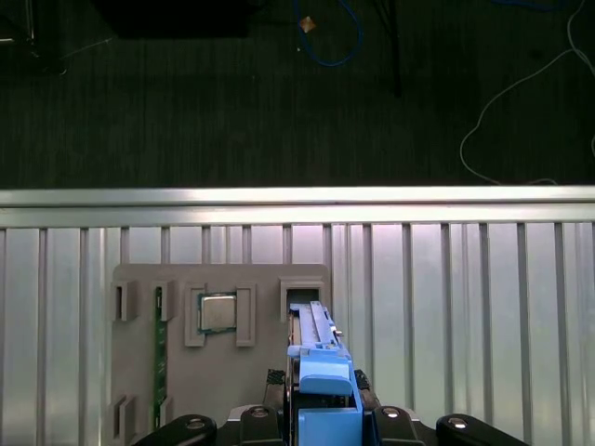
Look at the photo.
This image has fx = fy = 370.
Q1. For this image, determine the depth of the disk at (321, 373). Report lengths in centimetres. Leave out the unit.
A1. 12.3

Q2. Tell me the distance from the camera to the surface at (257, 215). Report lengths in centimetres. Leave out the unit.
A2. 36.3

Q3. Between the surface at (327, 85) and the surface at (185, 190), which is at greater depth?
A3. surface at (327, 85)

Q4. Checking: how far is the surface at (257, 215) from the chip at (218, 313) (centimetres)? Leave out the unit.
A4. 10.1

Q5. From where the camera stands, is the surface at (561, 21) or the fixture at (233, 381) closer?
A5. fixture at (233, 381)

Q6. Ranking the chip at (218, 313) and the surface at (353, 131) by distance from the camera, which comes out farther?
A6. surface at (353, 131)

Q7. The surface at (389, 394) is how far from the camera (centimetres)? Leave out the unit.
A7. 35.9

